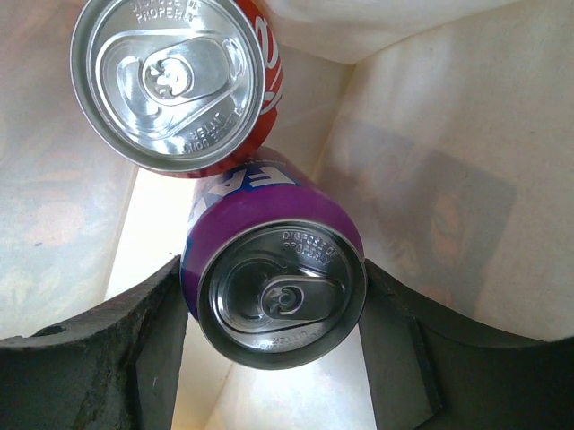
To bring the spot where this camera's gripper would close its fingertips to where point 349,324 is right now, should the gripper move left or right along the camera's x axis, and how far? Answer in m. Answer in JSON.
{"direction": "right", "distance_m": 0.025}

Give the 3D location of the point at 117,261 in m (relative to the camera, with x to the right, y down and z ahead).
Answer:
(-0.114, 0.029, 0.235)

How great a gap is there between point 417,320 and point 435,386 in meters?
0.016

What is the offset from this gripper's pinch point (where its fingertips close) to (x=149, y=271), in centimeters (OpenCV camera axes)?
(-9.1, 1.7, 9.3)

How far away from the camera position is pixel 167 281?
0.115 m

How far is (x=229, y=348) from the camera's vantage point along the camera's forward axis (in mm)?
114

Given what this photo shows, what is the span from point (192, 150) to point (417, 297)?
0.269 ft

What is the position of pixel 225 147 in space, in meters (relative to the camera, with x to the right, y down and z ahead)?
(-0.020, -0.023, 0.113)

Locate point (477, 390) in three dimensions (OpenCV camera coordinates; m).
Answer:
(0.034, 0.030, 0.061)

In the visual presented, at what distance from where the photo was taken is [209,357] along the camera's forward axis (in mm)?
268

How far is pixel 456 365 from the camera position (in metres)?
0.068

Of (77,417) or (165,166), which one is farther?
(165,166)

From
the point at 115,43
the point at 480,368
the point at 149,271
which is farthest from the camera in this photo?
the point at 149,271

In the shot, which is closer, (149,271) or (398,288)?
(398,288)

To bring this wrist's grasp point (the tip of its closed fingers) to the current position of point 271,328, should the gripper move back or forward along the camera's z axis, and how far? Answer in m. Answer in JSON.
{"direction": "back", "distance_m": 0.034}

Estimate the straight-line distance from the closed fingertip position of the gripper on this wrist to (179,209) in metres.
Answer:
0.106

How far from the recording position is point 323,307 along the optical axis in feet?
0.377

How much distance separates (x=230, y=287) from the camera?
0.106m

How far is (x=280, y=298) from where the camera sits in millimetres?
110

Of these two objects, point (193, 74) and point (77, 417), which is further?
point (193, 74)

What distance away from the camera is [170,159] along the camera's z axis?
0.112 metres

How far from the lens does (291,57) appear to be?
20.0cm

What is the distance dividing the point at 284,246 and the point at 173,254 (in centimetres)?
15.5

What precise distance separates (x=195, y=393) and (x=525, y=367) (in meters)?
0.277

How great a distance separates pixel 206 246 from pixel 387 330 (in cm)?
6.3

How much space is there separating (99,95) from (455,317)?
4.54 inches

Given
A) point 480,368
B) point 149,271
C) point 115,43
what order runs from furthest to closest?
point 149,271 → point 115,43 → point 480,368
